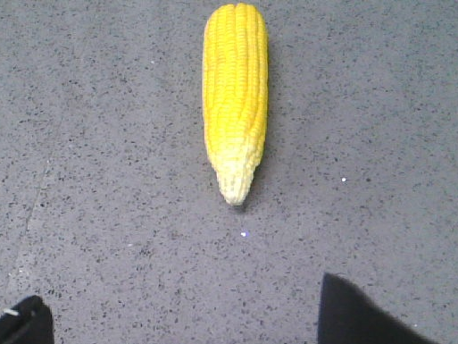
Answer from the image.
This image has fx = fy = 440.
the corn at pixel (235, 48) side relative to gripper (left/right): right
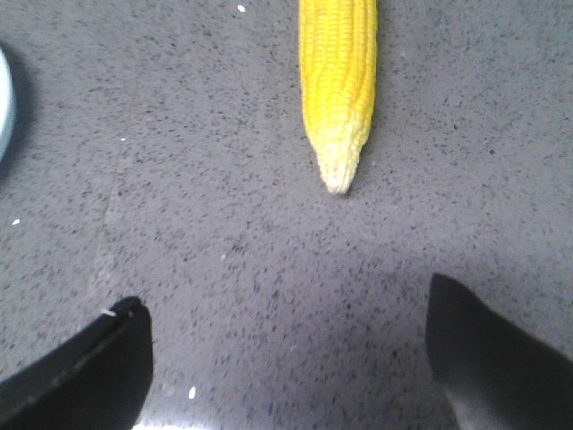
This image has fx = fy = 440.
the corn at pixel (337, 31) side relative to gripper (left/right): right
